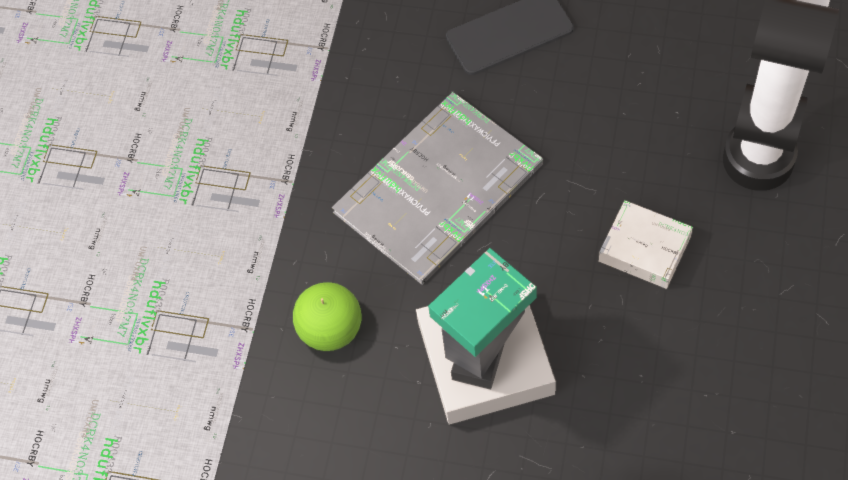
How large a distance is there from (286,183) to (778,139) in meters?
1.12

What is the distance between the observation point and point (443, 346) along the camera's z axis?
157.3cm

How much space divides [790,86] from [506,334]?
388mm

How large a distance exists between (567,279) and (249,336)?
881mm

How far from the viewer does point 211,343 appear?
239.0cm

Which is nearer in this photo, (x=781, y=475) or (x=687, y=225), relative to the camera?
(x=781, y=475)

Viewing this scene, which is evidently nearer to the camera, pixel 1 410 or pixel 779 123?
pixel 779 123

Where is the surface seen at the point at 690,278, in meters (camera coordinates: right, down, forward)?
(0.302, 0.044, 1.634)

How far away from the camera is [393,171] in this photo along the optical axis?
170.9 cm

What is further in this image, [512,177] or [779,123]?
[512,177]

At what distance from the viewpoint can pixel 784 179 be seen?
5.478 feet

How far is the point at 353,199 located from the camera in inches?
66.75

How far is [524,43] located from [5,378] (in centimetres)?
111.8

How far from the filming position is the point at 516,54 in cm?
178.2

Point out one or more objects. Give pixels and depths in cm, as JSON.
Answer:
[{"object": "box", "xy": [645, 244], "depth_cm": 162.8}]

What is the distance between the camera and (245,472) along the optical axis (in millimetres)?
1563

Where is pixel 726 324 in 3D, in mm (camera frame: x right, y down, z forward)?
(337, 94, 1606)

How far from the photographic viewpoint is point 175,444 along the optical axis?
2312 mm
